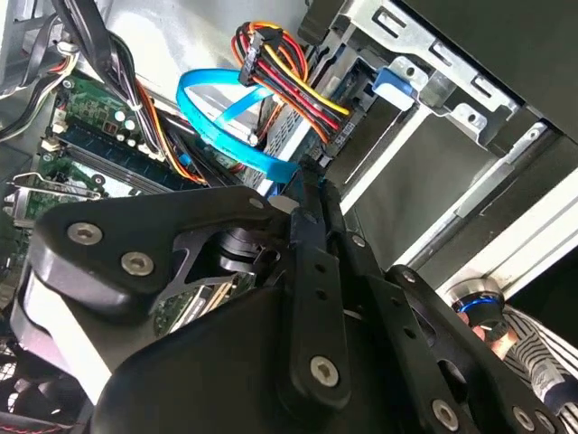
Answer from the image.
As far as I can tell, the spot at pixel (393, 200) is 25.6 cm from the camera.
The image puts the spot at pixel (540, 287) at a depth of 65.4 cm.
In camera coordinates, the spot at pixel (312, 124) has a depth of 15.3 cm.
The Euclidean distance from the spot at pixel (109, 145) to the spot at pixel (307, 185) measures 21.7 cm.
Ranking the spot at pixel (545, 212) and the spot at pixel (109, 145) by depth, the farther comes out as the spot at pixel (545, 212).
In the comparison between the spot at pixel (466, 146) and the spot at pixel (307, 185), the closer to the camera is the spot at pixel (307, 185).
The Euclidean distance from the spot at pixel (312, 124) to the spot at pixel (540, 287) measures 69.9 cm.
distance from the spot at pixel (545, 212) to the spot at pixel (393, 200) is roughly 23.9 cm
